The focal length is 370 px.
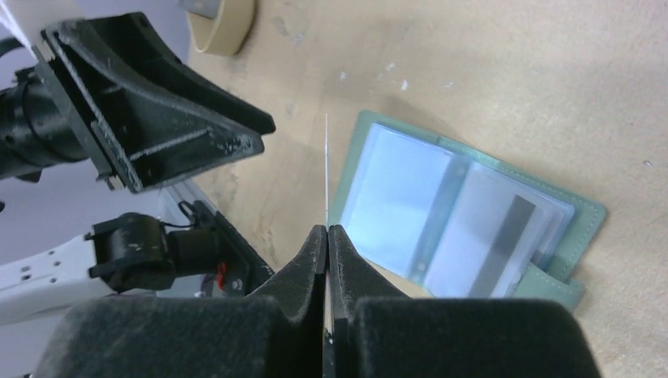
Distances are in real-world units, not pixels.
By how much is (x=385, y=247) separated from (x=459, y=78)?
125 millimetres

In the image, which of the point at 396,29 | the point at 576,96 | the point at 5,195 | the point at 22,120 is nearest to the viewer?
the point at 576,96

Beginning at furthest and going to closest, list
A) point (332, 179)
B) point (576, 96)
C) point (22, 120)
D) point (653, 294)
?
point (332, 179) → point (22, 120) → point (576, 96) → point (653, 294)

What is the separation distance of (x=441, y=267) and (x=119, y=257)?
349 millimetres

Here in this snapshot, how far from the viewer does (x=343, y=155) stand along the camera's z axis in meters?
0.322

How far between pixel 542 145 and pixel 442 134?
0.064 m

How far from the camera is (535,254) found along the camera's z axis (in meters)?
0.187

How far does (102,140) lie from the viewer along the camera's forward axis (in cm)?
21.2

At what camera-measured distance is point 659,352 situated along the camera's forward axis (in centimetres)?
16.3

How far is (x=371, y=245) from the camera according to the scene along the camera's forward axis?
0.271 m

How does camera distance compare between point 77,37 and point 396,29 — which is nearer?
point 77,37

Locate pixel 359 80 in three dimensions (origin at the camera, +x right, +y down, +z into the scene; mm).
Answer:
(21, -90, 307)

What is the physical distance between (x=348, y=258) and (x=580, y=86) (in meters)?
0.162

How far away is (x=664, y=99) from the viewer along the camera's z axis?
0.161m

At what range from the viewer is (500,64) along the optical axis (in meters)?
0.217

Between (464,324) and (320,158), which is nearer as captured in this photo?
(464,324)

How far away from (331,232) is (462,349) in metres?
0.101

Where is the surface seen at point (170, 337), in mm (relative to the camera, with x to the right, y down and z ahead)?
(-14, 13, 32)

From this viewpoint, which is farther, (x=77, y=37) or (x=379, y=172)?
(x=379, y=172)

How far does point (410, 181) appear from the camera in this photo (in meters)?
0.246

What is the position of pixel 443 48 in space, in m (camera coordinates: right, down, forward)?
(0.073, -0.093, 0.245)

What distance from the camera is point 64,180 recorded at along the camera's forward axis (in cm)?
62.3

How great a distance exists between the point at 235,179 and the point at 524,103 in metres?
0.370
